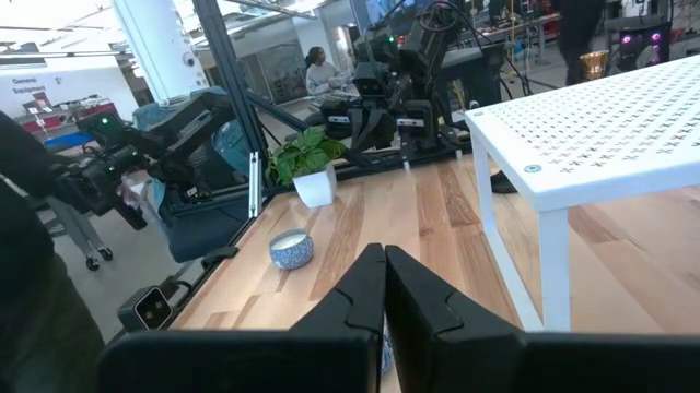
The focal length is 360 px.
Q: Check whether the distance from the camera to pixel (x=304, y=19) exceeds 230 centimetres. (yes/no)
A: Yes.
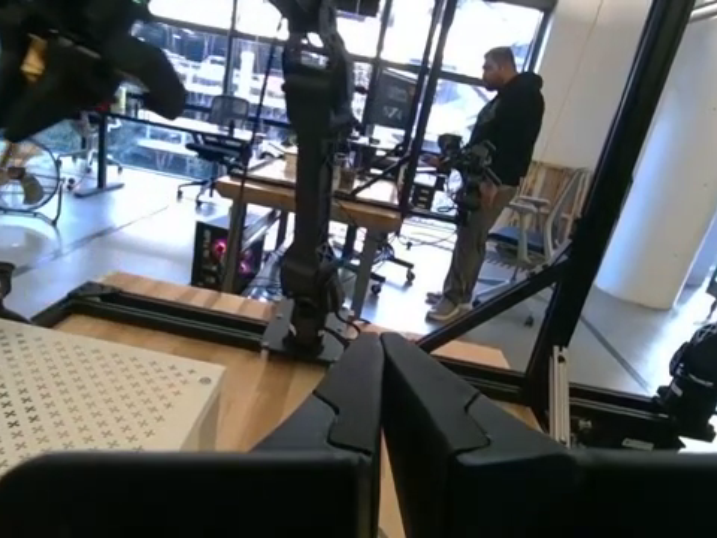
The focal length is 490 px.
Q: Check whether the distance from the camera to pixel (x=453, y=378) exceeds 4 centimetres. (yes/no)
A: Yes.
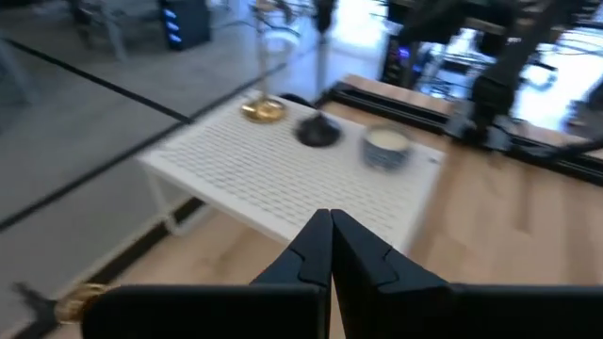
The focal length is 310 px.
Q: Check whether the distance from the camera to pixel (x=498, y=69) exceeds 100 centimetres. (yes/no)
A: No.
